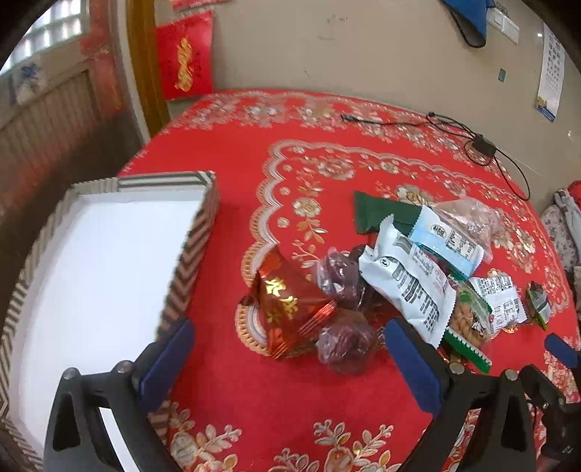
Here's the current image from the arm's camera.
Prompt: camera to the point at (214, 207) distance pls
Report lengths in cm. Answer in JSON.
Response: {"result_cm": 20.4}

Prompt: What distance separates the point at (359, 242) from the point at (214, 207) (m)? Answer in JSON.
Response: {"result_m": 0.137}

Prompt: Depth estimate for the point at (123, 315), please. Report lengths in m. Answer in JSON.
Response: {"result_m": 0.141}

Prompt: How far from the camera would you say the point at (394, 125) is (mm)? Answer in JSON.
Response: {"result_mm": 405}

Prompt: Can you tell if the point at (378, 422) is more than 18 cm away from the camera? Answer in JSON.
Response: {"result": false}

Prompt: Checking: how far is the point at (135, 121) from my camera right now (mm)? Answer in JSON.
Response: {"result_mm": 479}

